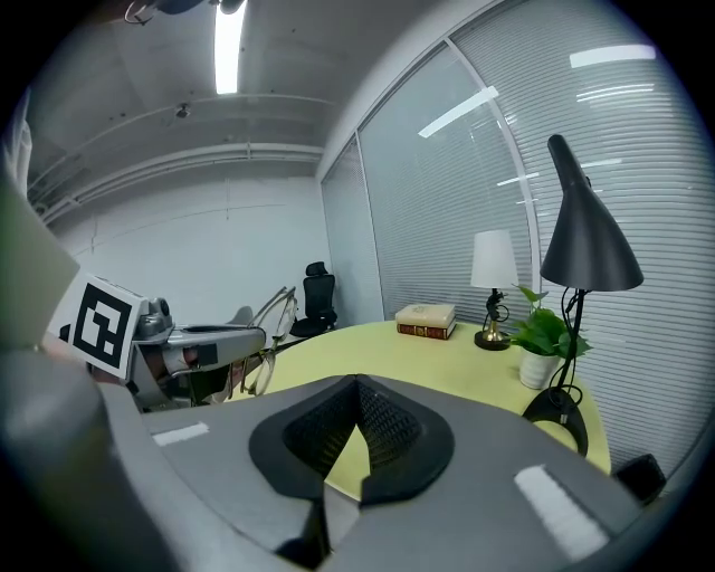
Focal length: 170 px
Depth to pixel (383,266), please.
A. 0.89 m B. 2.18 m C. 3.42 m D. 1.39 m
Answer: D
Along the viewing direction, how far away is pixel (505,379)?
A. 0.31 m B. 0.47 m
Answer: A
How far is pixel (253,178) from me, looking through this camera?
A. 0.94 m B. 2.03 m
Answer: B
